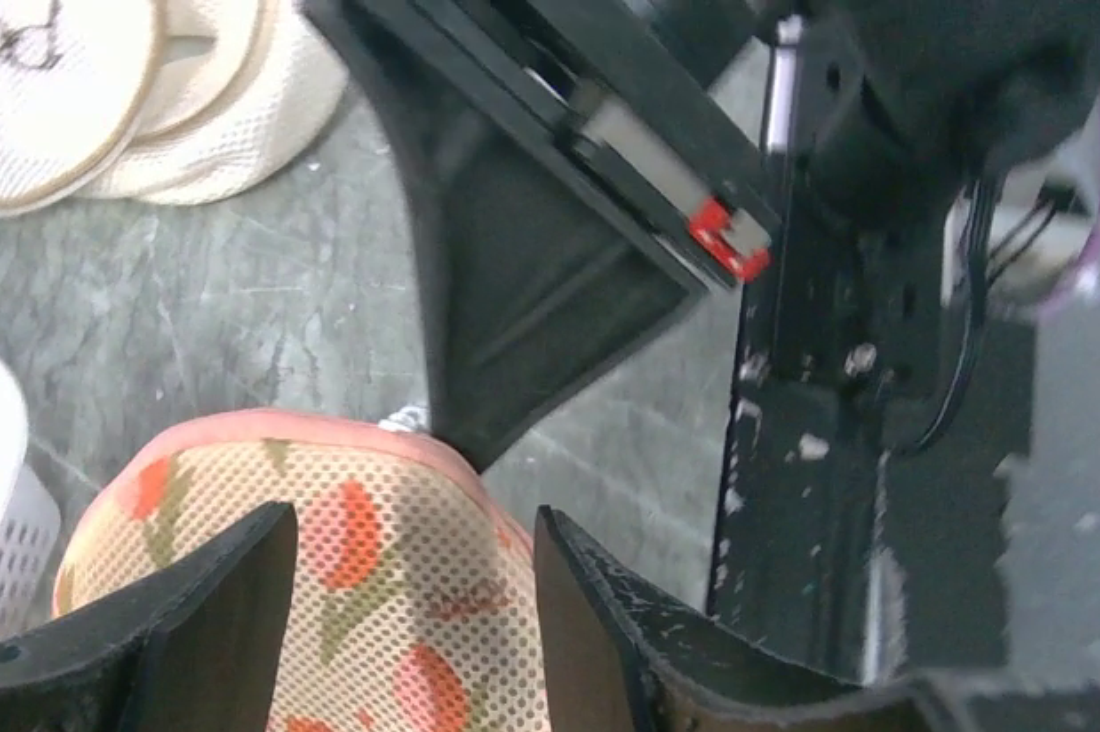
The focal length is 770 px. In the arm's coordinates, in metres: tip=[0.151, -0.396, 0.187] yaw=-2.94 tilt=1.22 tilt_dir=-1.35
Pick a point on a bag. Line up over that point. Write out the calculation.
Bag: at (407, 693)
Spot straight below the gripper: (426, 554)
Offset right in the image ≈ -0.004 m
Offset up in the image ≈ -0.032 m
Image right, in the arm's axes = (cos(yaw), sin(yaw)) = (cos(-2.94), sin(-2.94)) = (-0.980, -0.200)
Image up, in the arm's axes = (-sin(yaw), cos(yaw)) = (0.200, -0.980)
Move = offset right · image right + offset up · image up = -0.004 · (-0.980, -0.200) + (-0.032) · (0.200, -0.980) = (-0.002, 0.032) m
Target = tip + move = (0.151, -0.396) + (-0.002, 0.032) = (0.149, -0.364) m
Distance to move = √((-0.002)² + 0.032²) = 0.032 m
Already lined up (within 0.02 m)? 0.032 ≥ 0.02, so no
